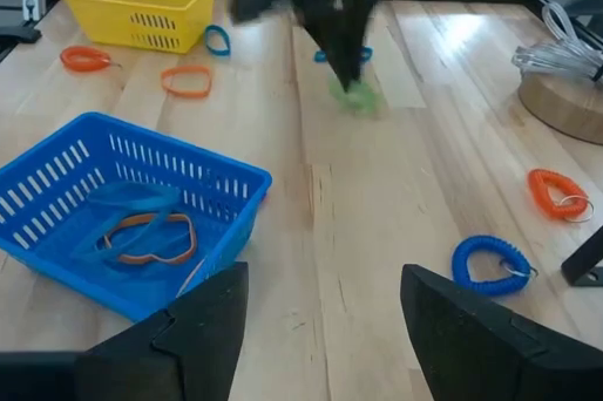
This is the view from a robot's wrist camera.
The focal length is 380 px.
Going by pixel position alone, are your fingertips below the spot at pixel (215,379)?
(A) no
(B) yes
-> A
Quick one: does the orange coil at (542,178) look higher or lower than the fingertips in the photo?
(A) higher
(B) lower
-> A
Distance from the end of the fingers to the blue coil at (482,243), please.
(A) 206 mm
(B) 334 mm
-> A
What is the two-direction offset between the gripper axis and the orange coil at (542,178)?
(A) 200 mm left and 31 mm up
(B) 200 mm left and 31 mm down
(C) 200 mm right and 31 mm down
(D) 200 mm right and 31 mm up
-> C
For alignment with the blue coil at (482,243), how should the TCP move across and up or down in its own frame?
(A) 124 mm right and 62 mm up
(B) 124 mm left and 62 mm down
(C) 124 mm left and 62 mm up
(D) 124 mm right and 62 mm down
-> D
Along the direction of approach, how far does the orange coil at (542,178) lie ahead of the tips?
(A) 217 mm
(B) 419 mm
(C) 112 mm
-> A
